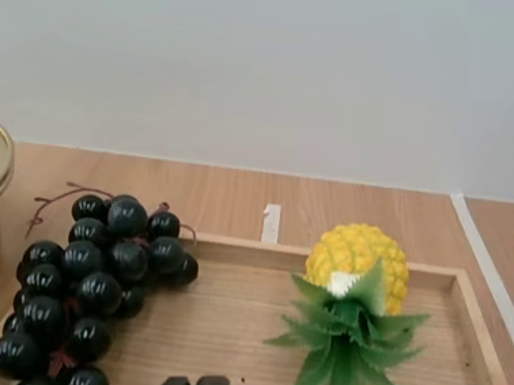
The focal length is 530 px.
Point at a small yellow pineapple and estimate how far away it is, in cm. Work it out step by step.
Position in the image: (351, 249)
Opposite edges: (317, 244), (407, 280)
Apparent size = sqrt((407 - 317)**2 + (280 - 244)**2) = 97 px
Real size ~ 5.1 cm
Depth = focal length * real size / apparent size = 530 * 5.1 / 97 = 27.9 cm
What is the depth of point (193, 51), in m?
0.426
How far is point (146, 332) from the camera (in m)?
0.292
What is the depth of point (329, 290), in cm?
25.8
